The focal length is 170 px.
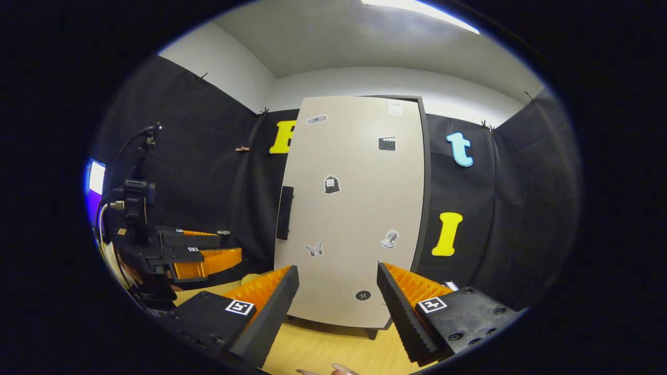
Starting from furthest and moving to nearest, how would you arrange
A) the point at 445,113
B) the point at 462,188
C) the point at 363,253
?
the point at 445,113
the point at 462,188
the point at 363,253

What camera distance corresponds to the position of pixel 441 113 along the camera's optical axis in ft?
3.013

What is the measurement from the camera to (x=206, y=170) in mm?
785

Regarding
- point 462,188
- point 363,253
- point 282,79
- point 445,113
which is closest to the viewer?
point 363,253

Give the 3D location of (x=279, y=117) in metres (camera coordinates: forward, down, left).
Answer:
(1.127, -0.656, 0.432)

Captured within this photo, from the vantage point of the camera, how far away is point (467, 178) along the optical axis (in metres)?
0.764

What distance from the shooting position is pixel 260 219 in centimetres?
90.6

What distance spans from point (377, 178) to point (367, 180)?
0.96 inches

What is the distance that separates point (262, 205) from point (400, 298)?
38.08 inches

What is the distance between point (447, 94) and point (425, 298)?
1.614 meters

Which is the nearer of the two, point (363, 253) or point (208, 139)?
point (363, 253)

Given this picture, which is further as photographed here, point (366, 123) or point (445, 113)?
point (445, 113)

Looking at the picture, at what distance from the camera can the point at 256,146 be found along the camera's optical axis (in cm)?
107.5

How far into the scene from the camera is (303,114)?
1.535ft

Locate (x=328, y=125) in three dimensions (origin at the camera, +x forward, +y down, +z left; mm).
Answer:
(439, -215, 20)

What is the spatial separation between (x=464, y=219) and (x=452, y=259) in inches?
10.80

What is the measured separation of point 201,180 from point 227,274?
69.0cm

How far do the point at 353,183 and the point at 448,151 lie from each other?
823 mm

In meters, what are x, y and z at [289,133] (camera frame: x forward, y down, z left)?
(1.053, -0.459, 0.311)

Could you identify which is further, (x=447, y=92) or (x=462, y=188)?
(x=447, y=92)

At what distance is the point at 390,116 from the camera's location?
406mm

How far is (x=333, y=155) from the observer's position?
417 mm

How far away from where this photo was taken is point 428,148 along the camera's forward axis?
0.364m
